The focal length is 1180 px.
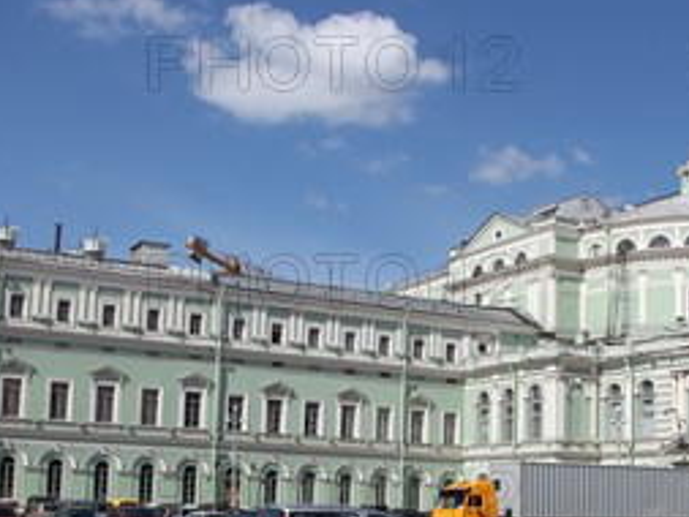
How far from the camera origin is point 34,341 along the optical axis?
70080 mm

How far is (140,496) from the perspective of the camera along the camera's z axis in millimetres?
70215

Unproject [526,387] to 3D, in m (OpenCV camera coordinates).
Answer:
(11.68, 8.27, 74.89)

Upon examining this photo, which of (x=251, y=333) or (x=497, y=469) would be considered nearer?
(x=497, y=469)

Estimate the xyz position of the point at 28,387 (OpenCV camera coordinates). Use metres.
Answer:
(-18.26, 7.55, 69.50)

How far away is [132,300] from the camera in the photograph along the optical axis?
2893 inches

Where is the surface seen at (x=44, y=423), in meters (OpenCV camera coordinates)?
(-17.24, 9.55, 68.96)

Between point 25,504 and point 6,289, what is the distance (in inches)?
514

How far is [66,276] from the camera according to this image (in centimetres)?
7181

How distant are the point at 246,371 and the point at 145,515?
79.5 ft

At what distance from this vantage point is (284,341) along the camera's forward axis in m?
77.2

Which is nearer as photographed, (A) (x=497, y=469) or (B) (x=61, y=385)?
(A) (x=497, y=469)

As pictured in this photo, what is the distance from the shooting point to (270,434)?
75.2m

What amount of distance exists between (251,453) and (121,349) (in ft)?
33.9

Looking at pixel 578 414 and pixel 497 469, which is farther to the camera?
pixel 578 414

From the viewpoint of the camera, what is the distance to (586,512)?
49039mm

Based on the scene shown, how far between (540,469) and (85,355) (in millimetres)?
32740

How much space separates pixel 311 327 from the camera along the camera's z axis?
7852 centimetres

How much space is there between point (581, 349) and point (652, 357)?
5713 mm

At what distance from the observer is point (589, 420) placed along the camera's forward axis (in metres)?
71.6

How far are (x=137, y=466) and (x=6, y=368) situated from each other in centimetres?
943
